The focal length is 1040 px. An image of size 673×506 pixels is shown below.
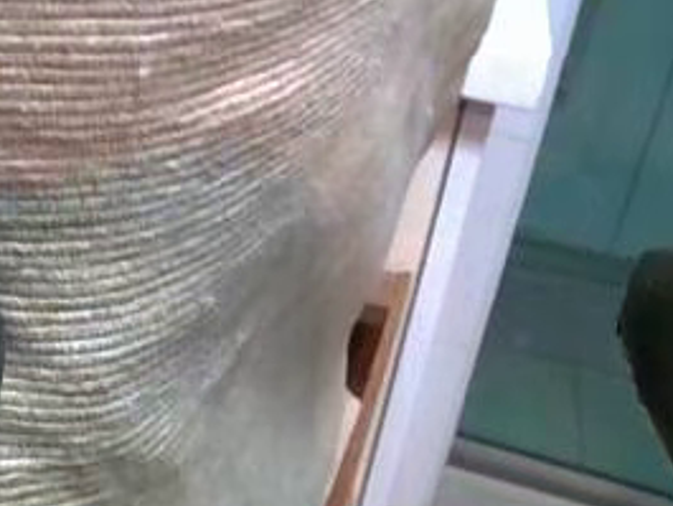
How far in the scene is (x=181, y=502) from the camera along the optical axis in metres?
0.147

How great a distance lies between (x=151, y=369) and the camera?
0.122m

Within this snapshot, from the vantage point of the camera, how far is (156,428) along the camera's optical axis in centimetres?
12.9

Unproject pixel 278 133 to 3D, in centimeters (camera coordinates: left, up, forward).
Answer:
(0.7, 1.4, 12.6)

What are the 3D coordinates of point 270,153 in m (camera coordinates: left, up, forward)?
(0.008, 0.012, 0.126)

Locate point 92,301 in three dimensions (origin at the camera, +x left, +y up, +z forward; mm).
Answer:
(26, -5, 109)

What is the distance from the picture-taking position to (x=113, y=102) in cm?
9.9

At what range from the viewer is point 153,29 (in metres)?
0.098

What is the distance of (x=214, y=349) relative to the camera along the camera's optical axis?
0.449 feet

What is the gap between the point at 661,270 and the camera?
103mm

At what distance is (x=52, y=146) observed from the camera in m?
0.097

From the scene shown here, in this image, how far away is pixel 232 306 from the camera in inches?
5.36
